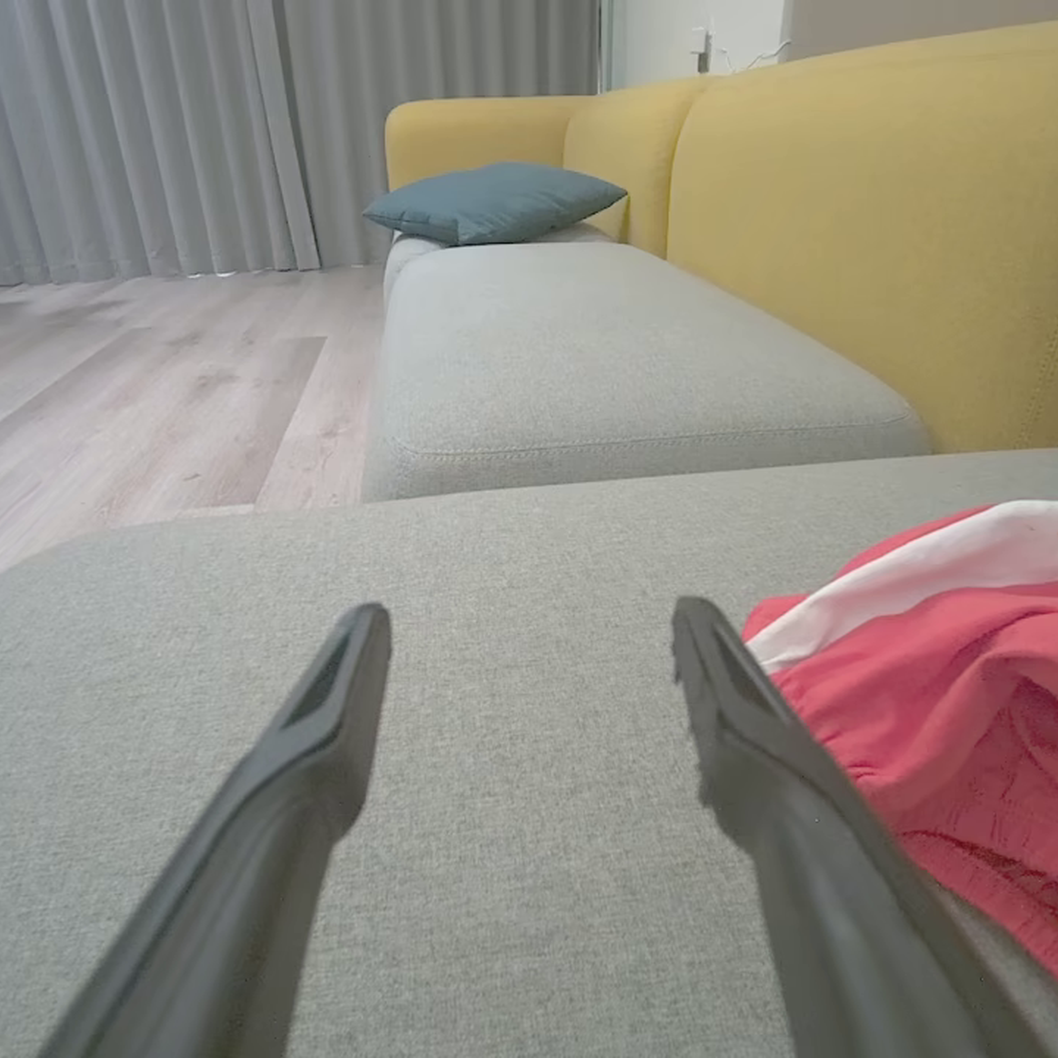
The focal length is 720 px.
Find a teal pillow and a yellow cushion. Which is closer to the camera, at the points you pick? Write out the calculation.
Teal pillow: at (510, 200), depth ≈ 160.6 cm
Yellow cushion: at (1039, 207), depth ≈ 60.2 cm
Depths: 60.2 < 160.6
Closer: yellow cushion
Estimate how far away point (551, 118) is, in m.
2.529
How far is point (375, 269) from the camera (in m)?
3.384
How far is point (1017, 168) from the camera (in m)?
0.620
